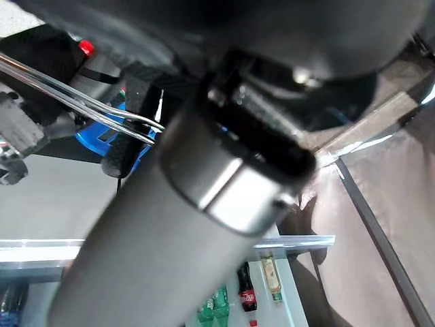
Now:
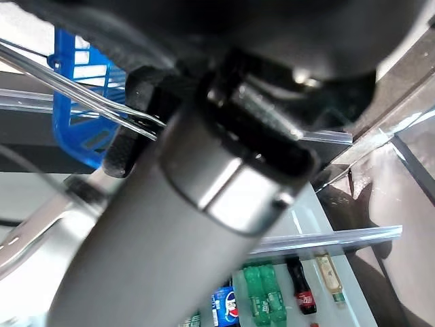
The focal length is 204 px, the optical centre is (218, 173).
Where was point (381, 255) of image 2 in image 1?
[317, 261]
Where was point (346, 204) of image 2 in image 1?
[294, 213]
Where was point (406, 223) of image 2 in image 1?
[340, 235]
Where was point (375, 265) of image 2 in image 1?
[311, 270]
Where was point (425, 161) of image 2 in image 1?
[359, 182]
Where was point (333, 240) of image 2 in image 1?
[278, 244]
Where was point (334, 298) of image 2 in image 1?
[273, 297]
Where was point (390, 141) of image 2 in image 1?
[335, 162]
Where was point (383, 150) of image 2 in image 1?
[328, 170]
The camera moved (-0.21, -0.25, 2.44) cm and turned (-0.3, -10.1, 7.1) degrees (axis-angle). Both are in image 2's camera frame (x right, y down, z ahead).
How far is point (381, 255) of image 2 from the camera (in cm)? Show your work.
Match in image 1: (317, 261)
Lens distortion: small
With the camera's turn undone = (317, 261) rotated by (0.3, 10.1, -7.1) degrees = (378, 253)
Parallax in x = 378 - 381 = -3 px, too small to triangulate
Depth by eye: about 92.9 cm
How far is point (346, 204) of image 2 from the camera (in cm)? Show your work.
Match in image 1: (294, 213)
Lens distortion: small
With the camera's turn undone = (294, 213) rotated by (0.3, 10.1, -7.1) degrees = (343, 203)
Parallax in x = 343 - 346 = -3 px, too small to triangulate
Depth by eye: about 104.3 cm
